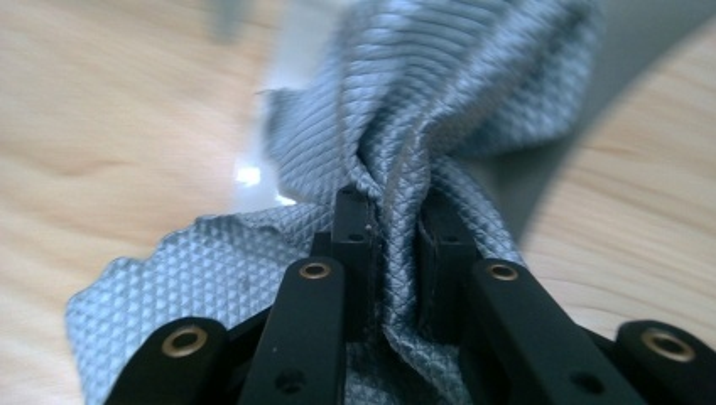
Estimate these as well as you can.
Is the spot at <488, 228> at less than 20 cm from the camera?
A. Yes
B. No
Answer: A.
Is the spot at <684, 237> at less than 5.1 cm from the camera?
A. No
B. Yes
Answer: A.
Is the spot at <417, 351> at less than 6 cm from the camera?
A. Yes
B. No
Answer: B.
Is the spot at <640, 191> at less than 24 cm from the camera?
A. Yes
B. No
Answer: A.
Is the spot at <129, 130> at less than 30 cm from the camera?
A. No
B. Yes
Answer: B.
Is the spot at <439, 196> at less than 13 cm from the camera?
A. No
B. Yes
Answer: B.
